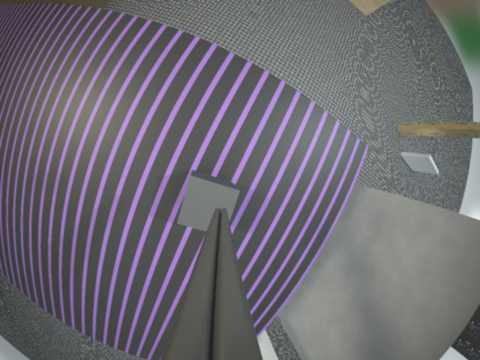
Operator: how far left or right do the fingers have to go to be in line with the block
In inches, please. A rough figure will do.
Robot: To be in line with the block, the fingertips should slide 1 inch to the left.
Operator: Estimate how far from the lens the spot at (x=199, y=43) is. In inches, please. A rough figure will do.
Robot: The spot at (x=199, y=43) appears at a camera distance of 8 inches.
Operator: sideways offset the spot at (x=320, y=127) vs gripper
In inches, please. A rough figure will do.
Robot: Taken left-right from the claw, the spot at (x=320, y=127) is located 5 inches to the right.
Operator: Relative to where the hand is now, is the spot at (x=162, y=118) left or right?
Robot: The spot at (x=162, y=118) lies to the gripper's left.
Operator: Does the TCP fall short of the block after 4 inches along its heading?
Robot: no
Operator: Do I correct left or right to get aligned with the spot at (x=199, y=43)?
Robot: With the gripper as reference, the spot at (x=199, y=43) sits to the left.
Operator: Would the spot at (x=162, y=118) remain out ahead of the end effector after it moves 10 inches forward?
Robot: no
